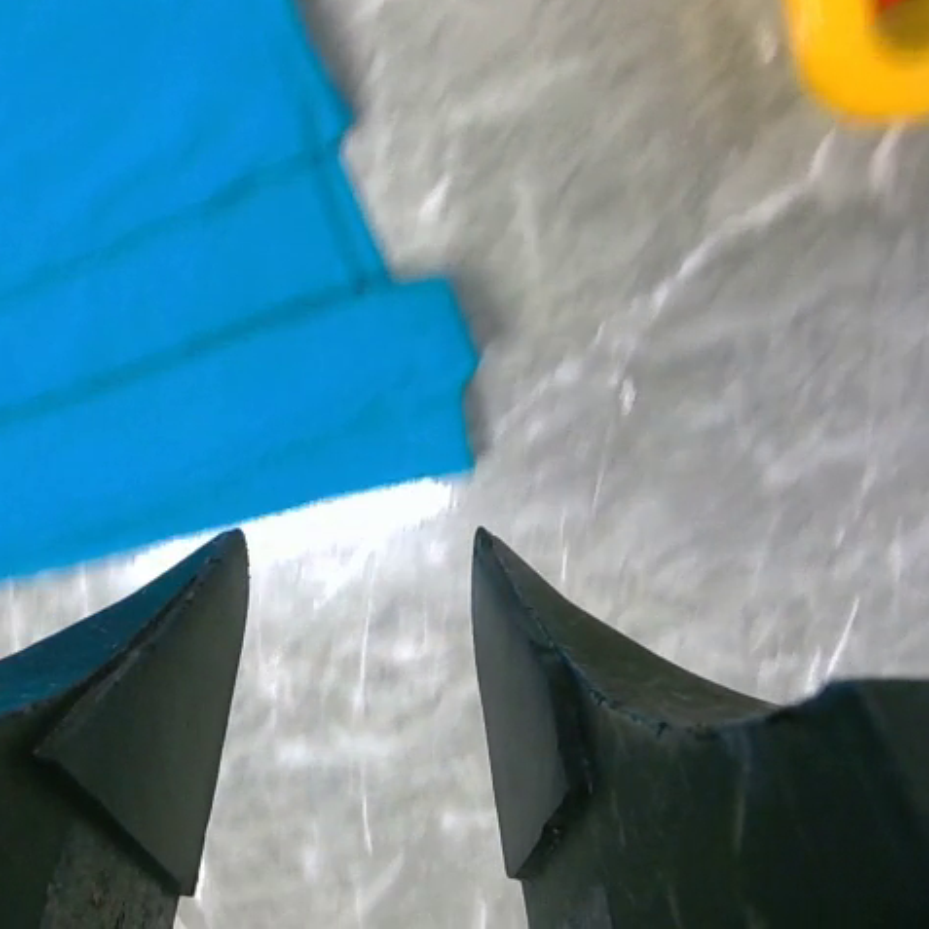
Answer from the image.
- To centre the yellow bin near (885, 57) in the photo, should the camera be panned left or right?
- Right.
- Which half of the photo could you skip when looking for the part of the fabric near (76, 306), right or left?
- Right.
